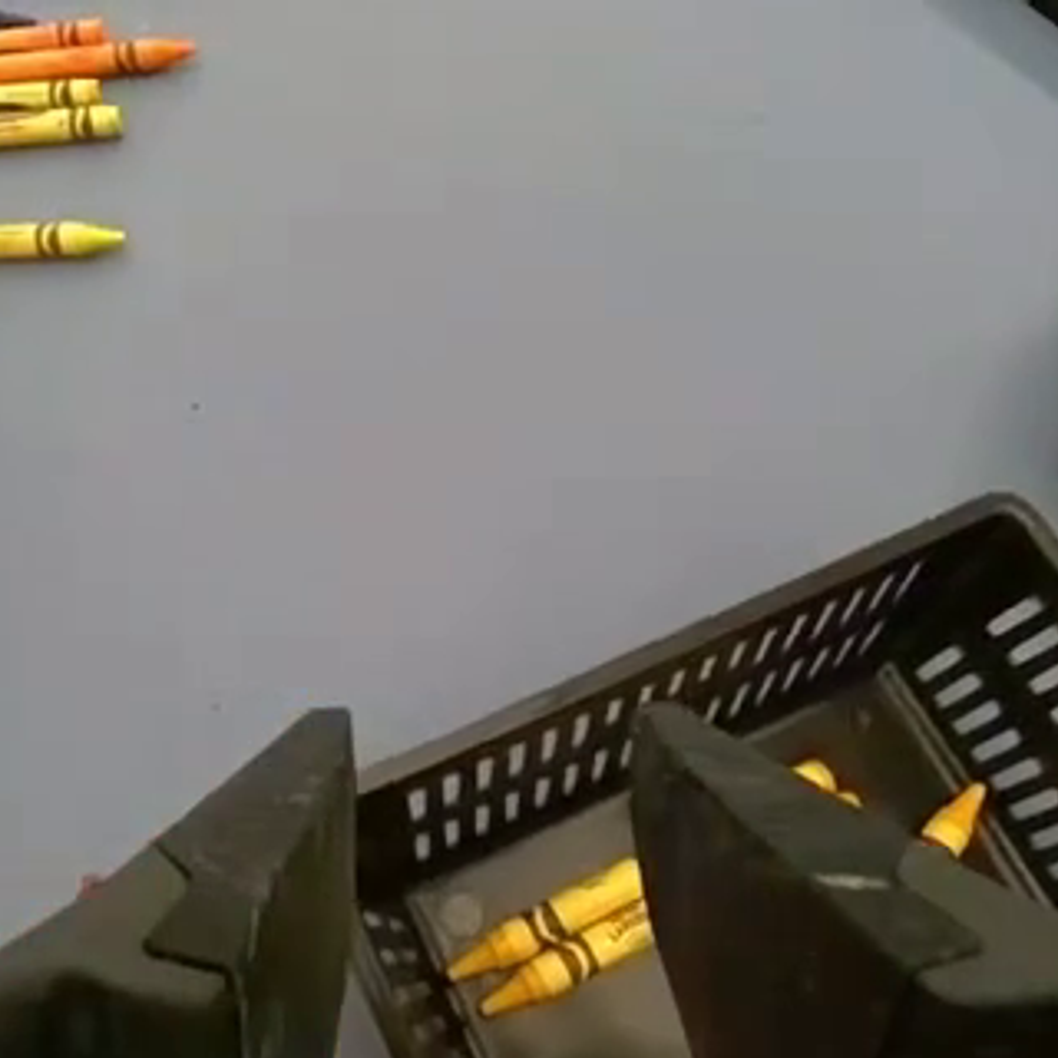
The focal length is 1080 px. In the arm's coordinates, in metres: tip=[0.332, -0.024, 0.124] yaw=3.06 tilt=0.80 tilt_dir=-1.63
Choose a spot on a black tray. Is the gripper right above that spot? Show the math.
Black tray: pixel (940, 666)
Where the gripper would land: (451, 933)
Error right in the image ≈ 0.110 m
Error up in the image ≈ 0.055 m
Image right, in the arm's axes = (cos(yaw), sin(yaw)) = (cos(3.06), sin(3.06)) = (-0.997, 0.082)
Image up, in the arm's axes = (-sin(yaw), cos(yaw)) = (-0.082, -0.997)
Move = error right × image right + error up × image up = 0.110 × (-0.997, 0.082) + 0.055 × (-0.082, -0.997) = (-0.114, -0.046) m
Target = tip + move = (0.332, -0.024) + (-0.114, -0.046) = (0.218, -0.070) m
Distance to move = √((-0.114)² + (-0.046)²) = 0.123 m
Lined up (within 0.02 m)? 0.123 ≥ 0.02, so no
